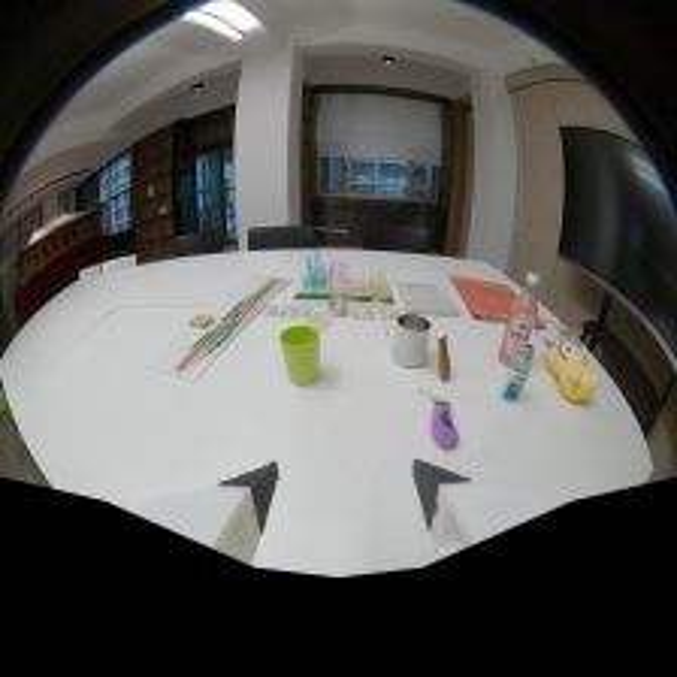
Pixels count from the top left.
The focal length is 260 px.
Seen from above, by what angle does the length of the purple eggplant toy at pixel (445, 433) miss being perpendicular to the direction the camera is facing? 88°
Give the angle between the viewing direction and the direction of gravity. 58°
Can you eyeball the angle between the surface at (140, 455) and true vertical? 90°
